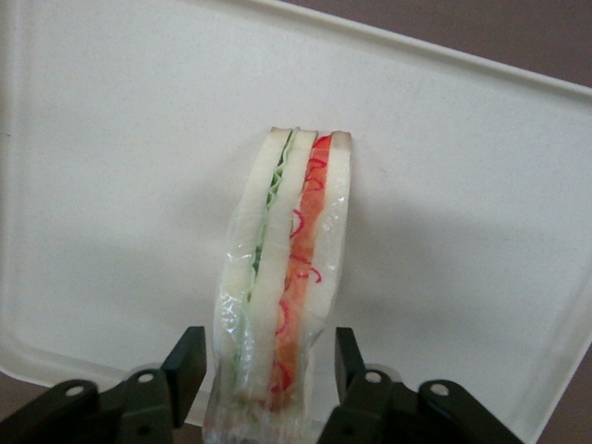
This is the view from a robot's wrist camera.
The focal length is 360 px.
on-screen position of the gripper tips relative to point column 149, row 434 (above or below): above
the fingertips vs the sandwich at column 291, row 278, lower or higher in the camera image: lower
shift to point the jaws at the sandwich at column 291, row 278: right by 0.009 m; up by 0.036 m
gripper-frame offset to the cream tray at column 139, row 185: left by 0.083 m; up by 0.068 m; forward by 0.064 m
